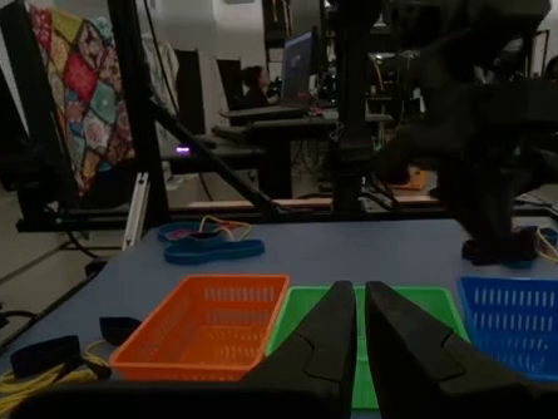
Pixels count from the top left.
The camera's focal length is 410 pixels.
Operator: Where along the depth axis is the orange basket @ [198, 343], counting from the camera?
1: 179 mm 2: 408 mm 3: 118 mm 4: 270 mm
Robot: 2
Operator: TCP to the blue basket @ [536, 321], side/vertical/depth components?
1: 199 mm left, then 171 mm up, then 248 mm forward 2: 199 mm left, then 171 mm down, then 248 mm forward 3: 199 mm right, then 171 mm down, then 248 mm forward 4: 199 mm right, then 171 mm up, then 248 mm forward
Robot: 3
Operator: Tell me the sideways offset of the green basket @ [433, 299] relative to the end effector.
1: 93 mm right 2: 93 mm left
Robot: 1
Operator: Determine, in the wrist camera frame, whether the TCP must shift up or down to point straight at the green basket @ [433, 299].
1: down 2: up
Robot: 1
